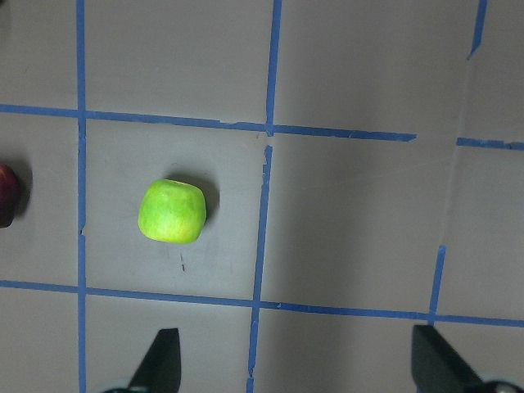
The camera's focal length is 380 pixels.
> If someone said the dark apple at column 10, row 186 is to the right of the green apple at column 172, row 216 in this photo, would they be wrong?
yes
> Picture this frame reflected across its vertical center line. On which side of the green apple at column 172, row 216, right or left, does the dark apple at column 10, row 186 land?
right
